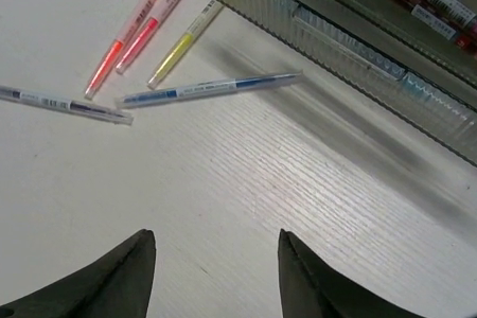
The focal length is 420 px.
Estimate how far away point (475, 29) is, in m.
0.25
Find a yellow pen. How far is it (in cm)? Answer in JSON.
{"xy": [180, 53], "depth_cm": 34.3}
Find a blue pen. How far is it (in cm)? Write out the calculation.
Pixel: (227, 87)
Opposite edges: (116, 103), (301, 75)
Size in the image = sqrt((301 - 116)^2 + (103 - 75)^2) = 187 px
Real size ≈ 15.2 cm
Distance = focal length * real size / size in the image = 420 * 15.2 / 187 = 34.1 cm
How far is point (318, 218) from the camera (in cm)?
30.3
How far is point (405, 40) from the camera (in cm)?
31.9
